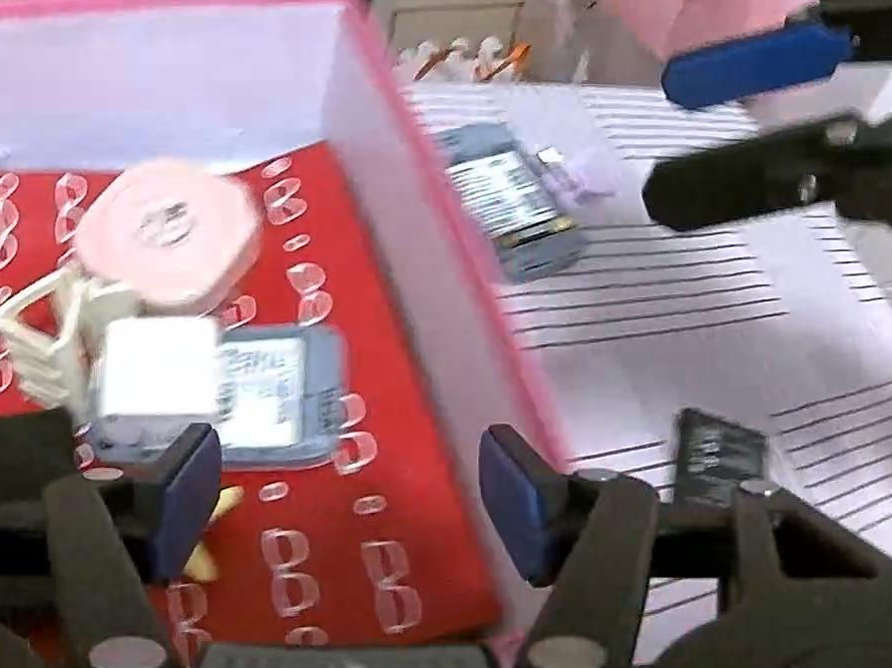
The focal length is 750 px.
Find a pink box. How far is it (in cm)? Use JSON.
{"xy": [218, 74], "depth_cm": 34.8}
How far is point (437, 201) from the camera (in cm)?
25.0
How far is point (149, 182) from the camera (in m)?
0.326
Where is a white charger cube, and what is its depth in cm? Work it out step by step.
Position in the image: (157, 373)
Edges: (97, 383), (220, 383)
Apparent size = 220 - 97 = 123 px
True size: about 4.4 cm
Depth = focal length * true size / apparent size = 750 * 4.4 / 123 = 26.8 cm
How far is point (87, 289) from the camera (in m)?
0.277
